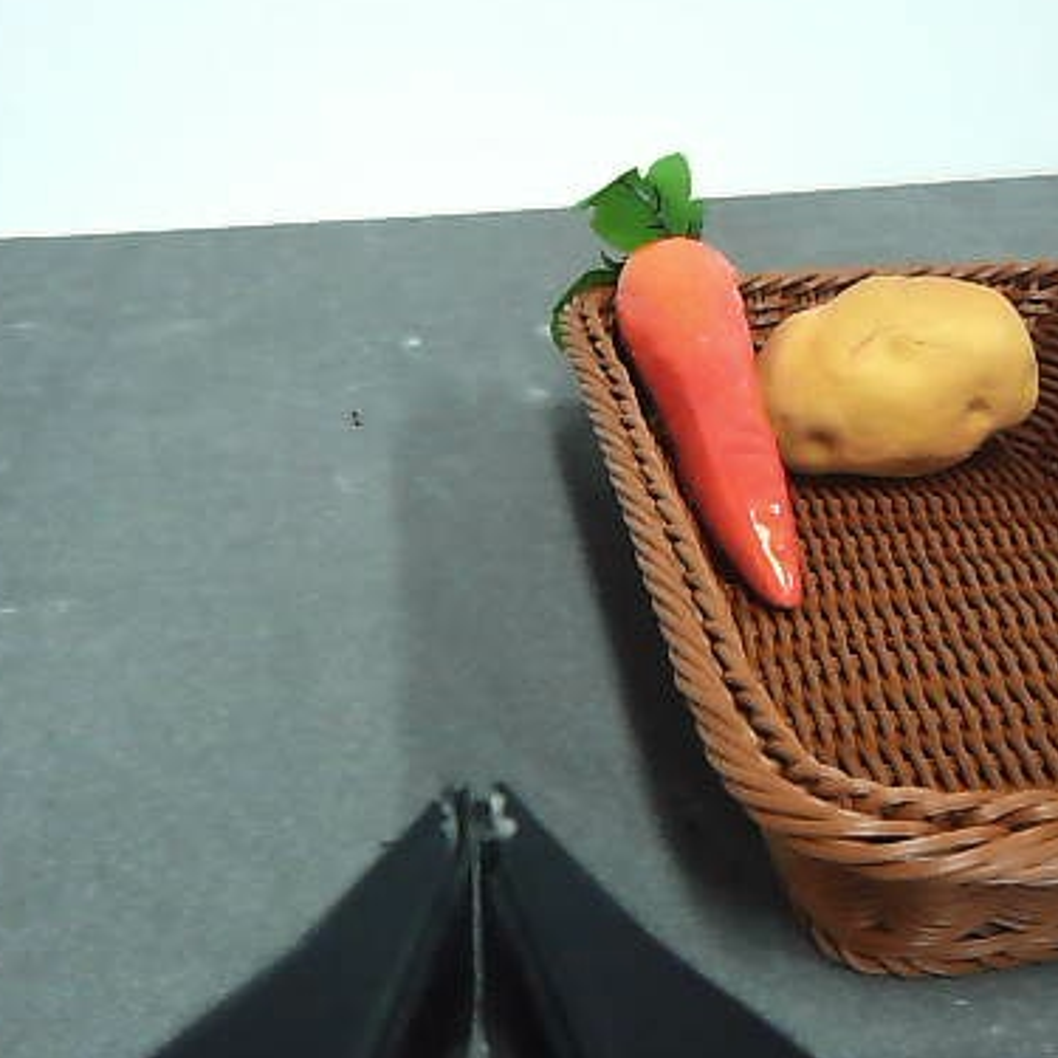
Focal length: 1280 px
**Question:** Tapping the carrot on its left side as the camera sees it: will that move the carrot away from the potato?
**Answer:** no

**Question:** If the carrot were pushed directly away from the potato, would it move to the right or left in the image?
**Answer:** left

